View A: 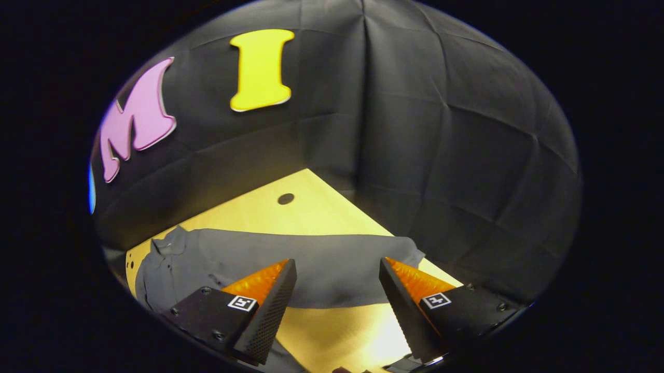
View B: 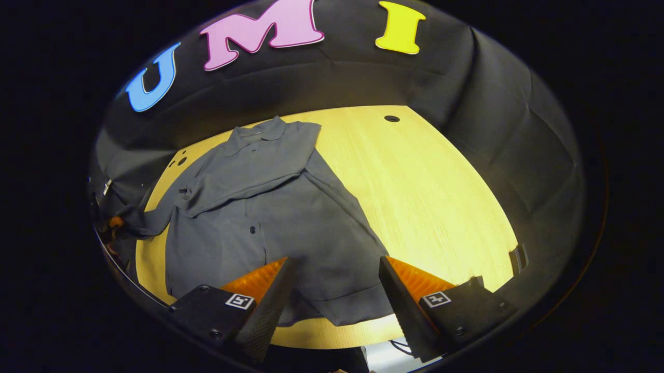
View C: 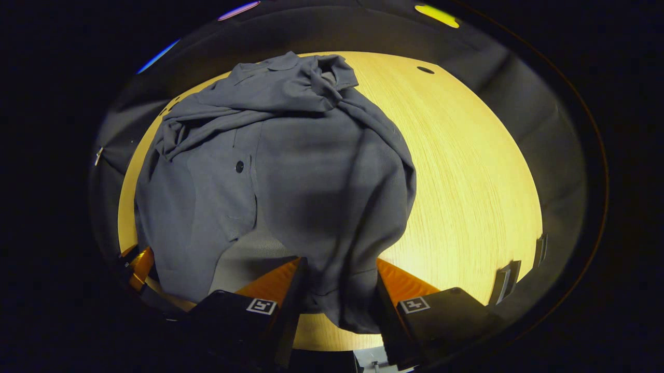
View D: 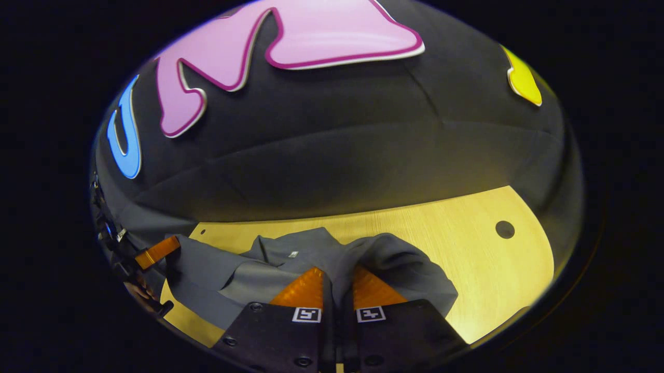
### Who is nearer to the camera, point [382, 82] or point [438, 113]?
point [382, 82]

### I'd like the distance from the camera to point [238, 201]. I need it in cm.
32.1 cm

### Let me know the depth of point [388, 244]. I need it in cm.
12.9 cm

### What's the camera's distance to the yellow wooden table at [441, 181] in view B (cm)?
31.0 cm

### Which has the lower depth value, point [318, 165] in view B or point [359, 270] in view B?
point [359, 270] in view B

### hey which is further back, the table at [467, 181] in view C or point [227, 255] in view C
the table at [467, 181] in view C

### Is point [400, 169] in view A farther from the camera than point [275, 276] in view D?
yes

